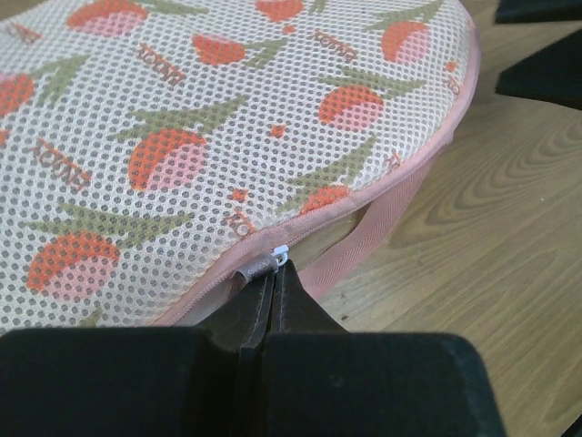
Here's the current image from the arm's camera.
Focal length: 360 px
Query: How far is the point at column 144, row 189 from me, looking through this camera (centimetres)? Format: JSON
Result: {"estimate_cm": 12.9}
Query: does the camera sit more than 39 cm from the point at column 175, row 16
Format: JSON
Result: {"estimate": false}
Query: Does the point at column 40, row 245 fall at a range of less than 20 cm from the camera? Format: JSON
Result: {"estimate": true}
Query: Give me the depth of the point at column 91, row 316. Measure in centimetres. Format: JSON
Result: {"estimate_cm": 12.3}
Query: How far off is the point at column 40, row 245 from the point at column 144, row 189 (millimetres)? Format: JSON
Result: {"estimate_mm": 41}
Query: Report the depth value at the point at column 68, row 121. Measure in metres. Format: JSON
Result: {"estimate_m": 0.134}
